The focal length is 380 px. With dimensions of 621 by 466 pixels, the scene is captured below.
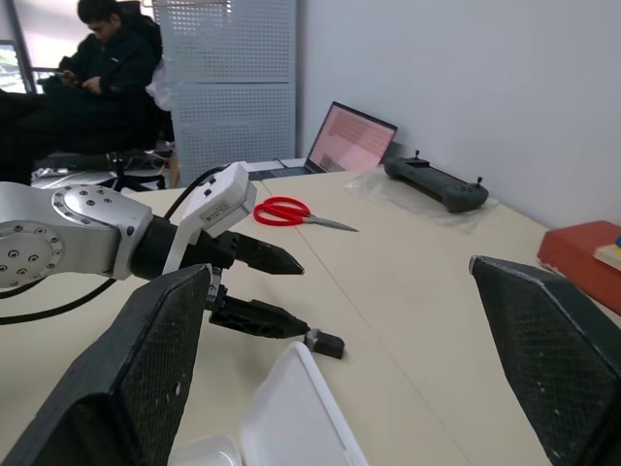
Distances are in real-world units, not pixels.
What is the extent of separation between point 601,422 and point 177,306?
78mm

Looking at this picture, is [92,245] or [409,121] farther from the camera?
[409,121]

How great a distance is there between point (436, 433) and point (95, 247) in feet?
0.950

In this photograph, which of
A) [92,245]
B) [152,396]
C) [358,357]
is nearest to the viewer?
[152,396]

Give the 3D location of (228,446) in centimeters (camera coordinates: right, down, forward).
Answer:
(-5.7, 15.7, 28.1)

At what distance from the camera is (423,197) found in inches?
28.13

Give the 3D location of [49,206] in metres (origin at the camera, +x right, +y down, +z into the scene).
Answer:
(-0.169, -0.018, 0.251)

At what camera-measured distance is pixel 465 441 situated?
0.292m

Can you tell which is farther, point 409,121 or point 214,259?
point 409,121

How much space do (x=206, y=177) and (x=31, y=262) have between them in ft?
0.408

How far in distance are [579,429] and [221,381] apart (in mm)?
300

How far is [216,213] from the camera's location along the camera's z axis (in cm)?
25.6

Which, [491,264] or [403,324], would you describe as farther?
[403,324]

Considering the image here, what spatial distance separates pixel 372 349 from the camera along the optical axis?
1.214 ft

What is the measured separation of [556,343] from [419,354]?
1.055ft

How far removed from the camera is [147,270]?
28.1 centimetres

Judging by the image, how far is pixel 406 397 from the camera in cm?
32.5

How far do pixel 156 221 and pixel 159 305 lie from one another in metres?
0.232

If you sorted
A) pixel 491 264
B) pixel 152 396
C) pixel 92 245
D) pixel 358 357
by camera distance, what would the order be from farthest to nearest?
pixel 358 357, pixel 92 245, pixel 491 264, pixel 152 396

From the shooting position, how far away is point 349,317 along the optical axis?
40.8 centimetres

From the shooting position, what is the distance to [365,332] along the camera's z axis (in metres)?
0.390

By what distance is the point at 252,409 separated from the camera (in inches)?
11.21

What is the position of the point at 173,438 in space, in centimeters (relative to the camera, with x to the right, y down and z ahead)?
(-2.6, 4.1, 7.5)
